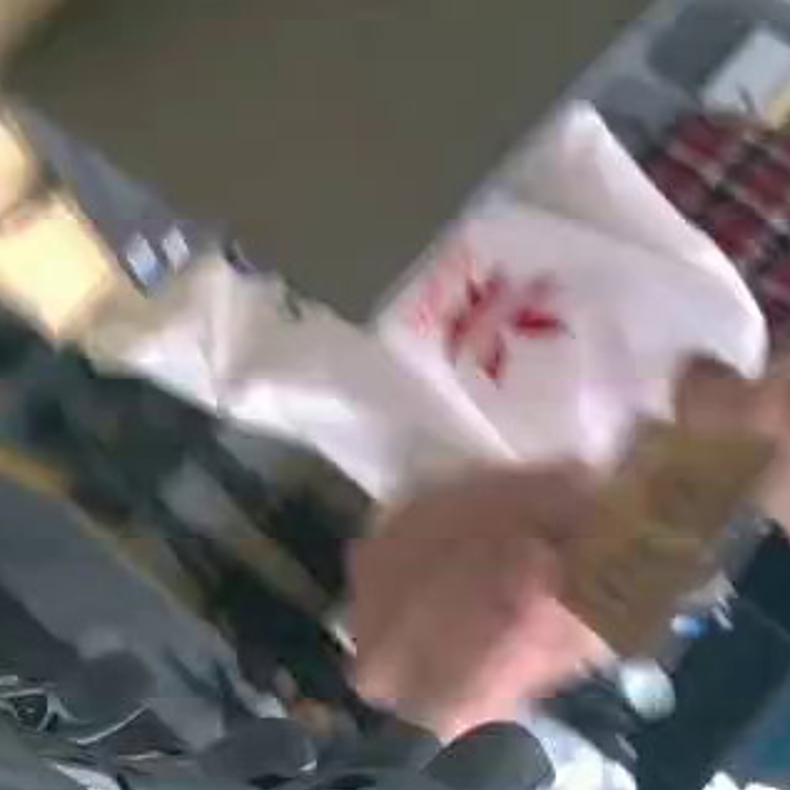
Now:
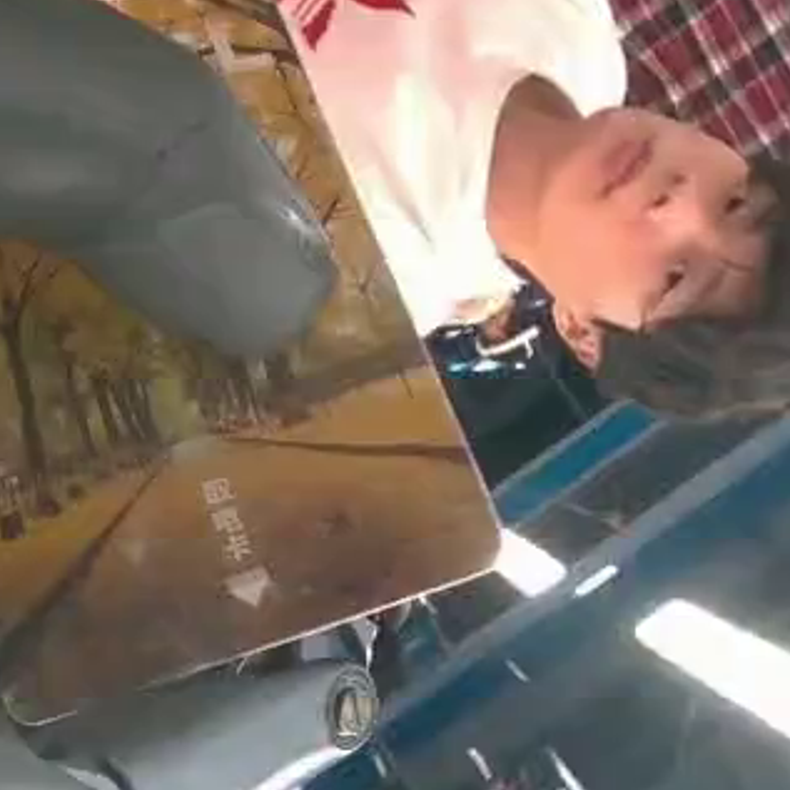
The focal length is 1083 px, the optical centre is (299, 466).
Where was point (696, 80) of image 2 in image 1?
out of view
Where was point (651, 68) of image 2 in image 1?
[777, 294]
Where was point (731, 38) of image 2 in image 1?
out of view
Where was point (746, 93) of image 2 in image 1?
out of view
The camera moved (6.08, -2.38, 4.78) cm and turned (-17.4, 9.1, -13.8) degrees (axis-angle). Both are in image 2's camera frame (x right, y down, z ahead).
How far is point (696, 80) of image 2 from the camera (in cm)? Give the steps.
Match in image 1: out of view, so can't triangulate
Depth ≈ 150.7 cm
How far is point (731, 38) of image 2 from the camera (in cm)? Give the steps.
Match in image 1: out of view, so can't triangulate
Depth ≈ 150.2 cm
